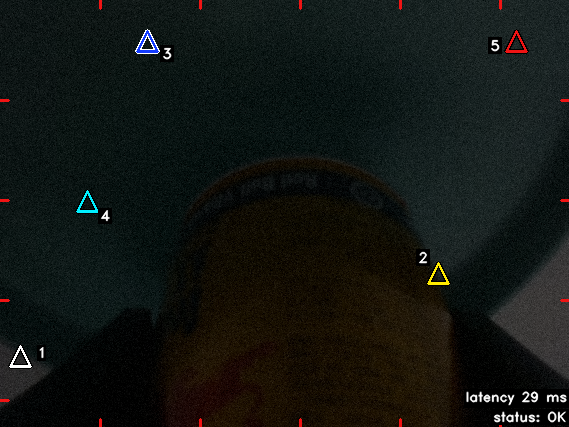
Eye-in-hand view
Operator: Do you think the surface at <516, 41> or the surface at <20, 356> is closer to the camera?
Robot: The surface at <516, 41>
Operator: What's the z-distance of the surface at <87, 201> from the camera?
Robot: 6 inches
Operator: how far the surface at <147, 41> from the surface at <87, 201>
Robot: 2 inches
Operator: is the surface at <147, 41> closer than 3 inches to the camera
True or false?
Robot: False
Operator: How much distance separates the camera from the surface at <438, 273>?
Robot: 6 inches
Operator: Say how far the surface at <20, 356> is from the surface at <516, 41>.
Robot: 7 inches
